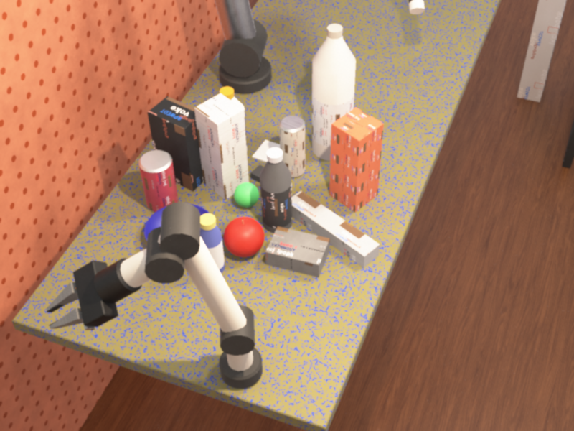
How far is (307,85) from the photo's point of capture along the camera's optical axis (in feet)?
6.600

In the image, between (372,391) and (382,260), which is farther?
(372,391)

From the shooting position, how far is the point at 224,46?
191.5 cm

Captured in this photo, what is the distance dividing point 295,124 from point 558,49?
2.284m

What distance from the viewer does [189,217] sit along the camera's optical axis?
1.172 metres

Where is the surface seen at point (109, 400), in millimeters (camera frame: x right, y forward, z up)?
(-520, 2433, -541)

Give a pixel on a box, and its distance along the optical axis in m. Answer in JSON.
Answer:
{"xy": [334, 229], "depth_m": 1.635}

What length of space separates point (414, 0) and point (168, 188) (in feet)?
2.051

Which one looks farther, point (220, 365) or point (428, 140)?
point (428, 140)

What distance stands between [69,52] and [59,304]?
0.743 metres

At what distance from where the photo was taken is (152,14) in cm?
214.3

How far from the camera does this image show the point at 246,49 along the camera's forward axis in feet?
6.265

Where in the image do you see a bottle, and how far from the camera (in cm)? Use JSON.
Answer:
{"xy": [331, 88], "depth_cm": 168.3}

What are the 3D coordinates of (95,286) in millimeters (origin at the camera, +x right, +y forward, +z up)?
(-284, 1233, -105)

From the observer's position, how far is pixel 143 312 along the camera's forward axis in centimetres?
154.4

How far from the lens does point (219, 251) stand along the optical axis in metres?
1.563

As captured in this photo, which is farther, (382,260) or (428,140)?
(428,140)

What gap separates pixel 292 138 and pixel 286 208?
15.9cm

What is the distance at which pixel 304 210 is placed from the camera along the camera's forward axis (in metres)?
1.672
